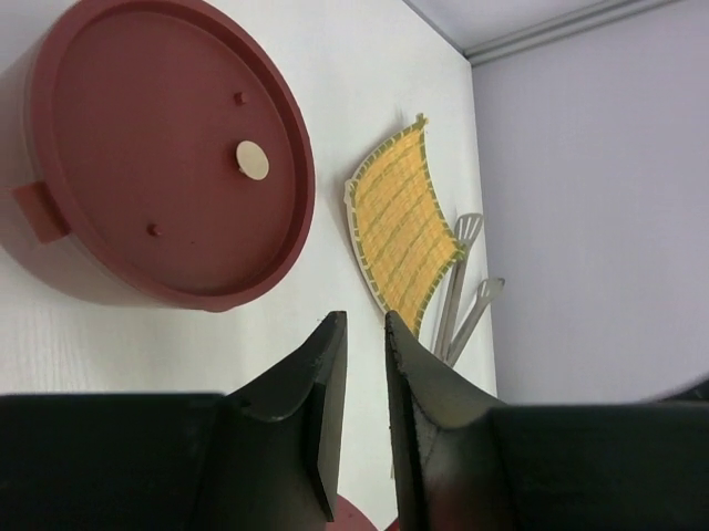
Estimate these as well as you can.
The spot at pixel (647, 28) lies at roughly 26.9 inches from the camera.
The spot at pixel (379, 165) lies at roughly 19.4 inches from the camera.
The spot at pixel (637, 73) lies at roughly 27.4 inches from the camera.
The spot at pixel (606, 370) lies at roughly 29.7 inches from the camera.
The spot at pixel (548, 117) lies at roughly 30.5 inches from the camera.
